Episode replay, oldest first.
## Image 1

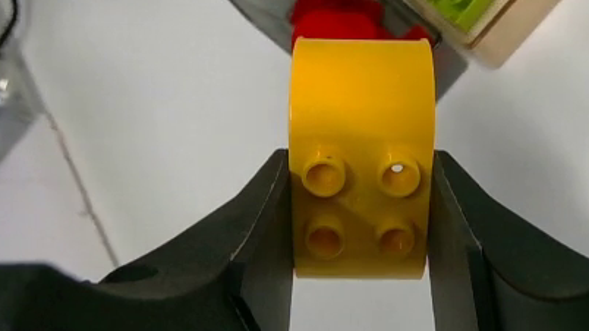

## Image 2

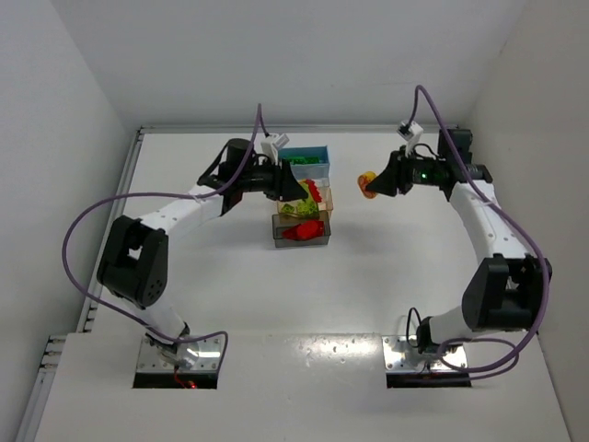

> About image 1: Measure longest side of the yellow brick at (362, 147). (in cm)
End to end, the yellow brick at (362, 147) spans about 5.5cm.
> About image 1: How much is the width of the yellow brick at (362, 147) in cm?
The true width of the yellow brick at (362, 147) is 3.1cm.
